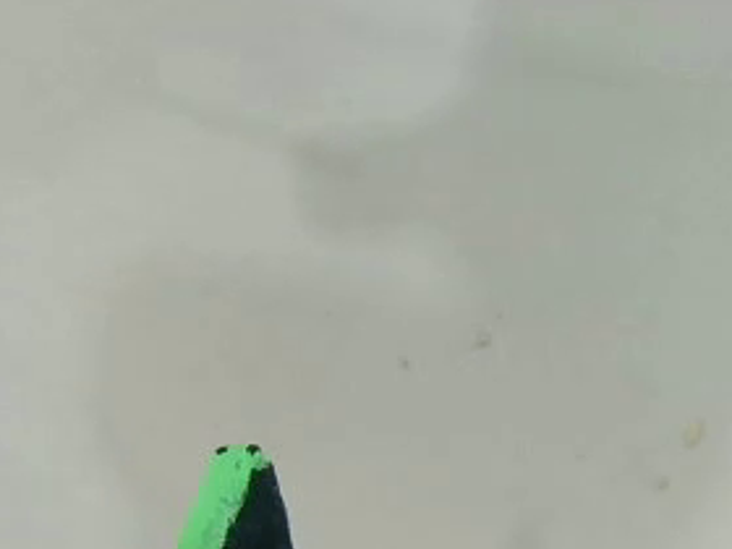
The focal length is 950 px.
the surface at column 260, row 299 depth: 300 mm
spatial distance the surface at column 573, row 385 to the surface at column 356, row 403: 71 mm
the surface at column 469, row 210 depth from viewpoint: 280 mm
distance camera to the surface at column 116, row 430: 327 mm
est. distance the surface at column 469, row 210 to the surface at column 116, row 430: 149 mm
